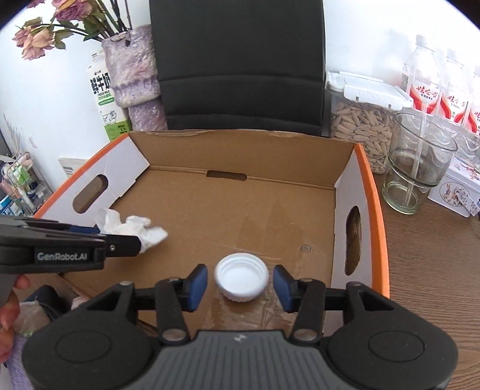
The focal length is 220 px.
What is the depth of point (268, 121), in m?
0.291
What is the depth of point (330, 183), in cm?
26.1
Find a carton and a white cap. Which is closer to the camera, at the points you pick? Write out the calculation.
Carton: pixel (295, 201), depth ≈ 25.7 cm
White cap: pixel (240, 274), depth ≈ 15.8 cm
Comparison: 15.8 < 25.7
Closer: white cap
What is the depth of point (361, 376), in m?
0.036
